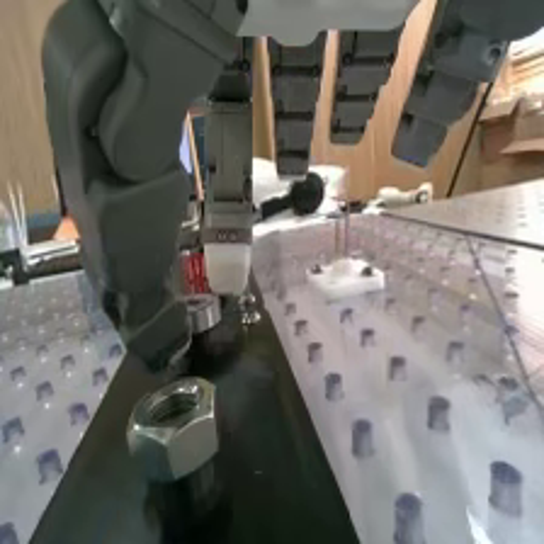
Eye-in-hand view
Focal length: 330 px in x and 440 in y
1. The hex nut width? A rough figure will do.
2 cm
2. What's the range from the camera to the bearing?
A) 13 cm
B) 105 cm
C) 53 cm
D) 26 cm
A
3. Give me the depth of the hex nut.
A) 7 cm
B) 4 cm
A
